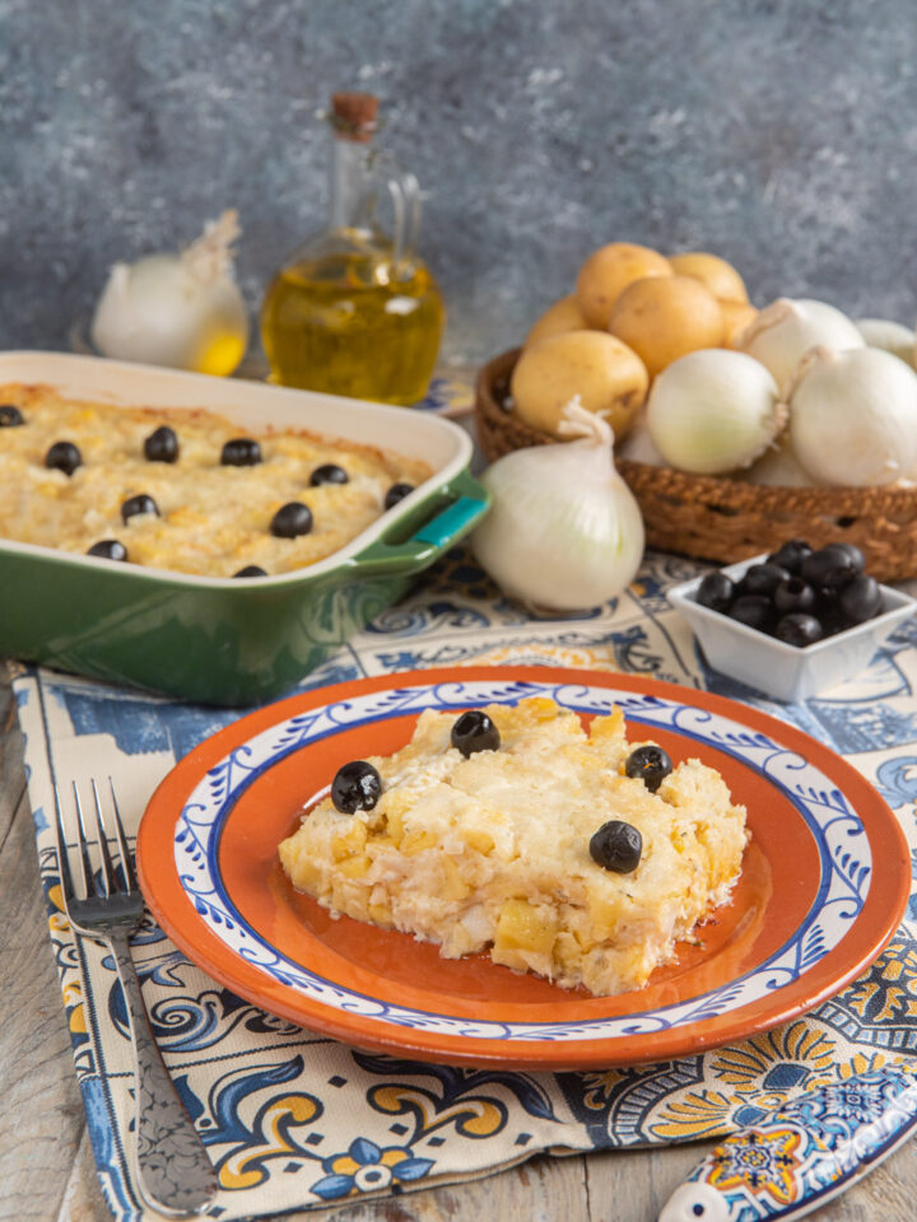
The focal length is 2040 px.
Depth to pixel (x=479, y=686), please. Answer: approx. 851 mm
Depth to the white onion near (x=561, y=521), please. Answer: approx. 950 mm
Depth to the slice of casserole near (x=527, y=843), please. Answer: approx. 717 mm
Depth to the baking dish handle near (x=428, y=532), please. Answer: approx. 912 mm
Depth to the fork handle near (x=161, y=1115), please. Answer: approx. 664 mm
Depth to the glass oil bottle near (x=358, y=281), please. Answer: approx. 1097 mm
